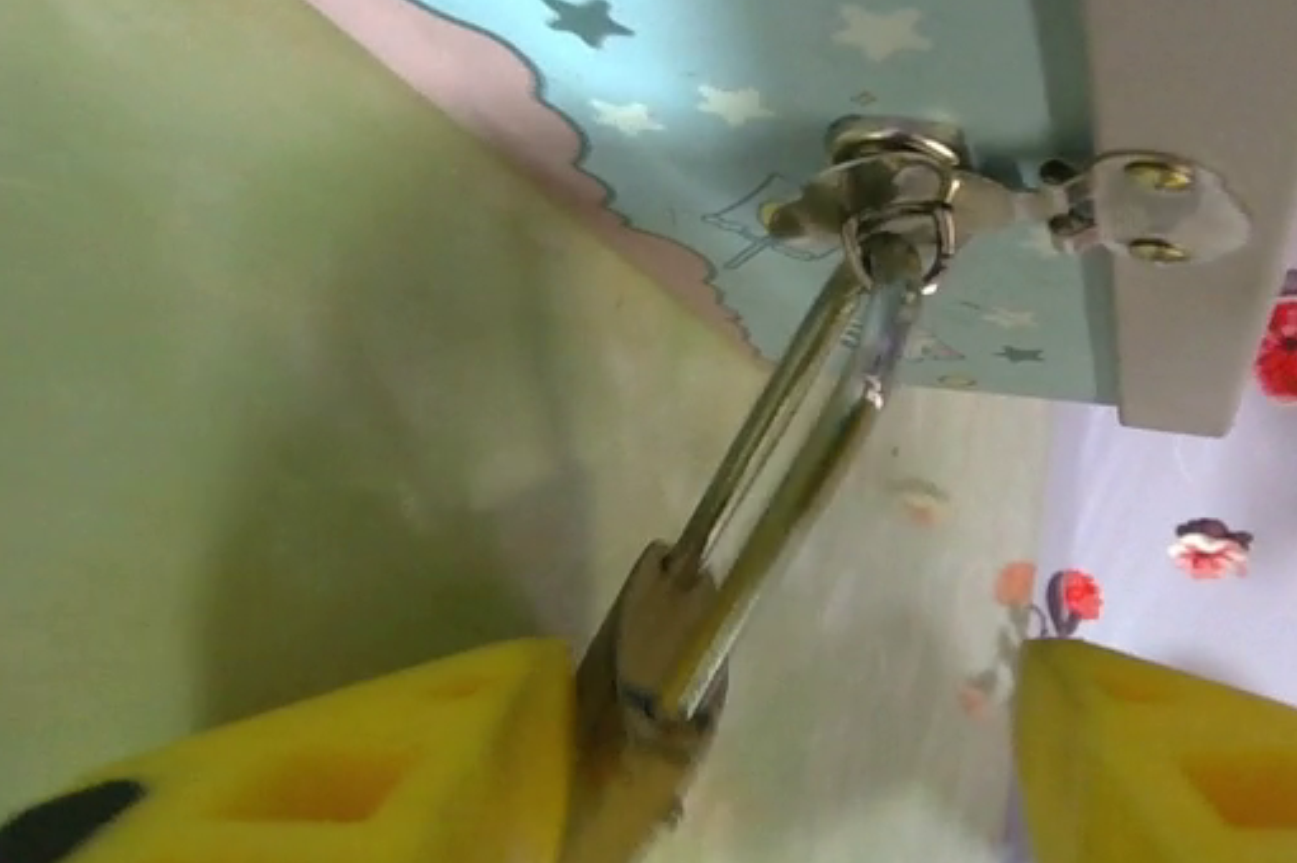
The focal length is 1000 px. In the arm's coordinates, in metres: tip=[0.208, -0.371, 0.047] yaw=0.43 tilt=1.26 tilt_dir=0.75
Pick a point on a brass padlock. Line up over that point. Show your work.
Brass padlock: at (630, 747)
Going straight down, the gripper lands at: (671, 603)
Gap right in the image ≈ -0.011 m
Gap up in the image ≈ -0.009 m
Image right, in the arm's axes = (cos(yaw), sin(yaw)) = (cos(0.43), sin(0.43)) = (0.909, 0.417)
Image up, in the arm's axes = (-sin(yaw), cos(yaw)) = (-0.417, 0.909)
Move = gap right × image right + gap up × image up = -0.011 × (0.909, 0.417) + (-0.009) × (-0.417, 0.909) = (-0.006, -0.013) m
Goal = tip + move = (0.208, -0.371) + (-0.006, -0.013) = (0.202, -0.384) m
Length of the move = √((-0.006)² + (-0.013)²) = 0.014 m
Lined up before moving (within 0.02 m)? 0.014 < 0.02, so yes
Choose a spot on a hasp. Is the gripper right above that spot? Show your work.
Hasp: at (904, 191)
Going straight down, the gripper lands at: (671, 603)
Gap right in the image ≈ -0.001 m
Gap up in the image ≈ 0.042 m
Image right, in the arm's axes = (cos(yaw), sin(yaw)) = (cos(0.43), sin(0.43)) = (0.909, 0.417)
Image up, in the arm's axes = (-sin(yaw), cos(yaw)) = (-0.417, 0.909)
Move = gap right × image right + gap up × image up = -0.001 × (0.909, 0.417) + 0.042 × (-0.417, 0.909) = (-0.018, 0.038) m
Goal = tip + move = (0.208, -0.371) + (-0.018, 0.038) = (0.190, -0.333) m
Length of the move = √((-0.018)² + 0.038²) = 0.042 m
Lined up (within 0.02 m)? 0.042 ≥ 0.02, so no
